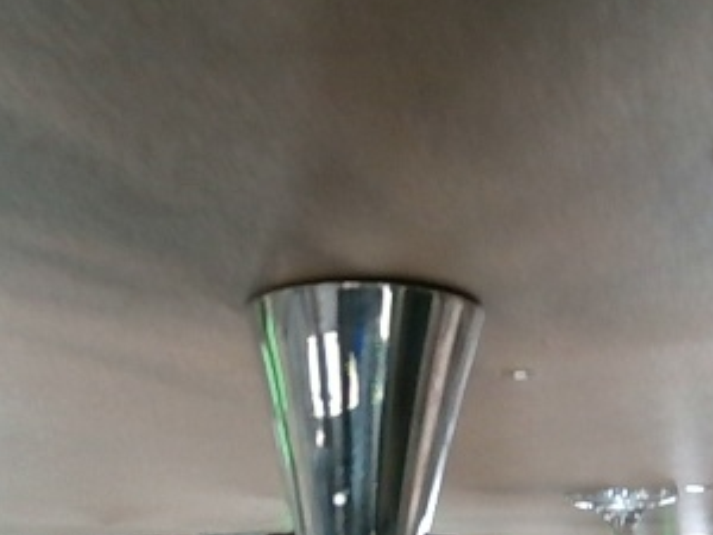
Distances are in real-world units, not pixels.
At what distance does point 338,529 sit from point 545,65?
0.086 m

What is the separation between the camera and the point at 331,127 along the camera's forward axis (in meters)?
0.095

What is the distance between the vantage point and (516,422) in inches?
10.84

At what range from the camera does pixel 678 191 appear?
0.110m

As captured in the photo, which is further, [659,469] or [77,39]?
[659,469]

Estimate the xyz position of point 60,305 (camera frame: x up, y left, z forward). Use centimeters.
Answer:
(-0.6, 4.9, 15.6)

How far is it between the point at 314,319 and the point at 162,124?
55 mm

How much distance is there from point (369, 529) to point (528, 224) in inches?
2.14

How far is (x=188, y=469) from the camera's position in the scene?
37.7 centimetres

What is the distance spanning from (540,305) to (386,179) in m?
0.059

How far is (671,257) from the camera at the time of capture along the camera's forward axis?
0.438ft

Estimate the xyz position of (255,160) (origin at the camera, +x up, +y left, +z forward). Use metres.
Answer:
(0.012, 0.011, 0.103)

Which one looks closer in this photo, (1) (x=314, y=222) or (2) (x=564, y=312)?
(1) (x=314, y=222)

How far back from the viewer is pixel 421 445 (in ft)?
0.478

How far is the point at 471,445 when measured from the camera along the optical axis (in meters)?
0.326

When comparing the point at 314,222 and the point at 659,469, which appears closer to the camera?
the point at 314,222

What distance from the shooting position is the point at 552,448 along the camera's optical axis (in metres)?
0.336

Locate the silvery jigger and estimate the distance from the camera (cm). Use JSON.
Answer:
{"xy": [362, 424], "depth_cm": 14.2}
